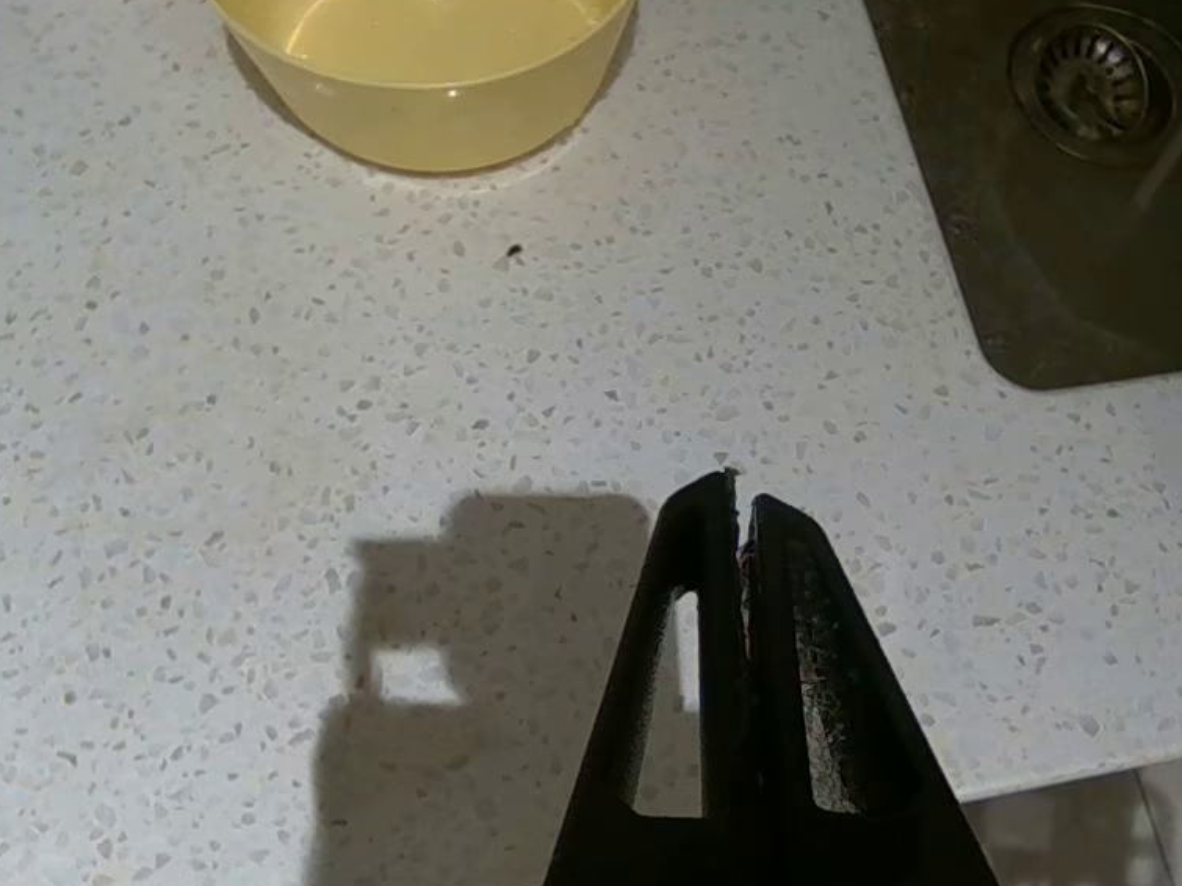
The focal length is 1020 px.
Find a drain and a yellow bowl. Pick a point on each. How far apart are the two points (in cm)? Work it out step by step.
Drain: at (1099, 71), depth: about 31.4 cm
Yellow bowl: at (437, 102), depth: about 25.4 cm
Gap in the image plane: about 19.7 cm
Depth gap = 31.4 - 25.4 = 6.0 cm
Straight-line distance = sqrt(gap in the image plane^2 + depth gap^2) = sqrt(19.7^2 + 6.0^2) = 20.6 cm
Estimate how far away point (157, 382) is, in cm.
26.4
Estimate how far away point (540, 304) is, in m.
0.277
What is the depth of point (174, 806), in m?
0.233
